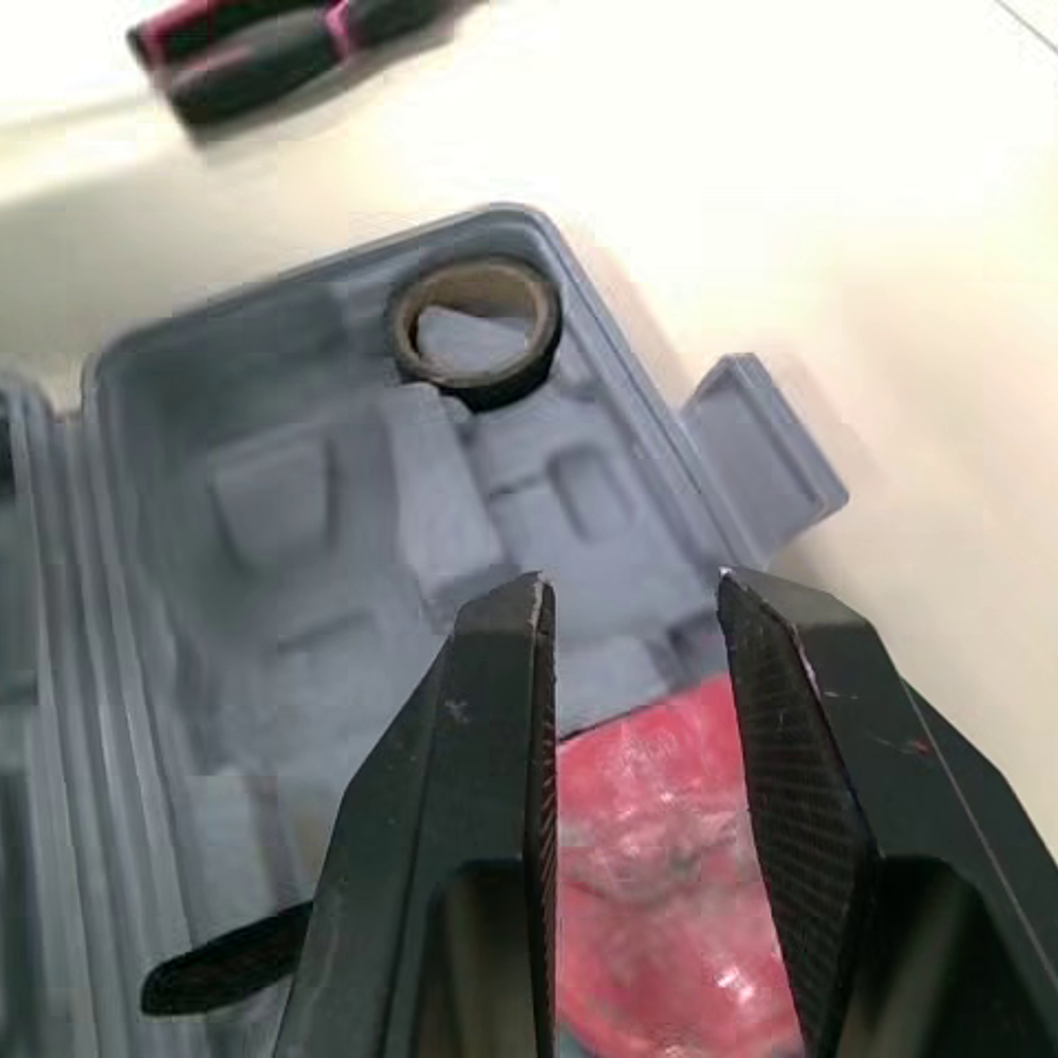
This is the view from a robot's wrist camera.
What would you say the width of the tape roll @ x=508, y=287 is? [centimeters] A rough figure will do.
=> About 4 centimeters, judging by the image.
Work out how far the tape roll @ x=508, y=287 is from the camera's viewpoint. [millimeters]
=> Around 216 millimeters.
